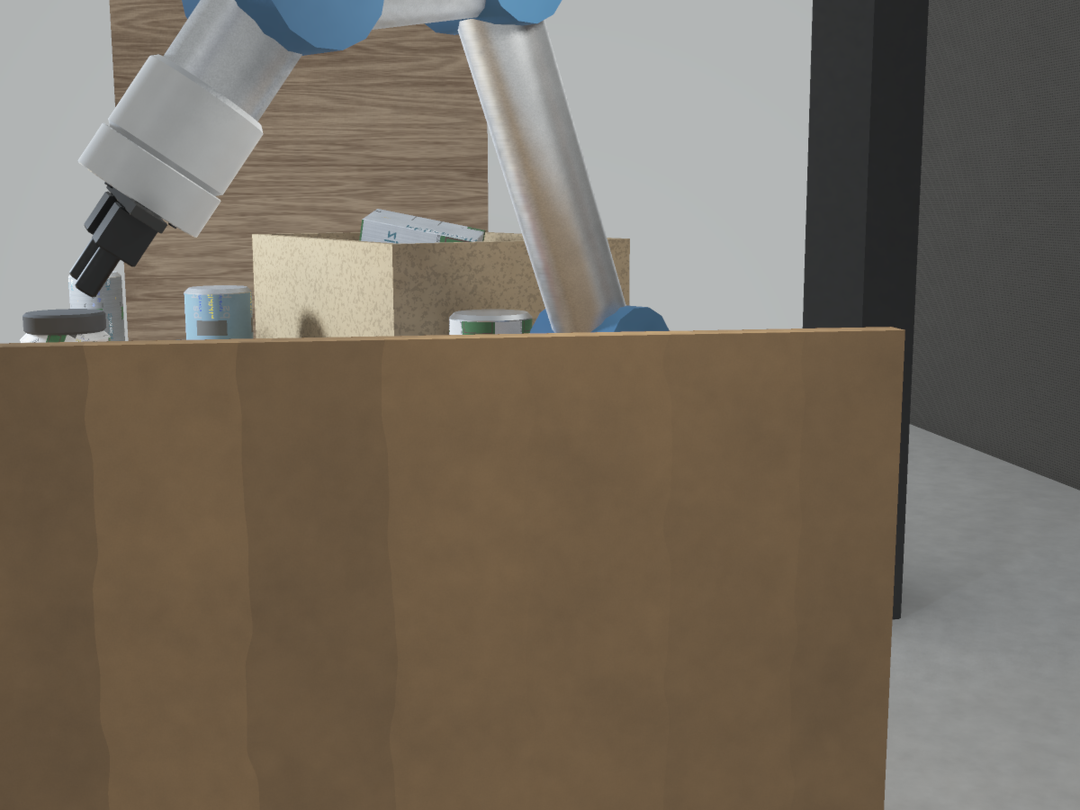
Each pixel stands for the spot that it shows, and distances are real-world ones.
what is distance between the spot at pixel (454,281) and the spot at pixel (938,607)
2376 mm
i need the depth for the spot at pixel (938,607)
3195 mm
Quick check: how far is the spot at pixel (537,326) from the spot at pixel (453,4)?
277 mm
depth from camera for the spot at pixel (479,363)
738 mm
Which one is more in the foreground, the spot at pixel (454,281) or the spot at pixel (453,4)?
the spot at pixel (453,4)
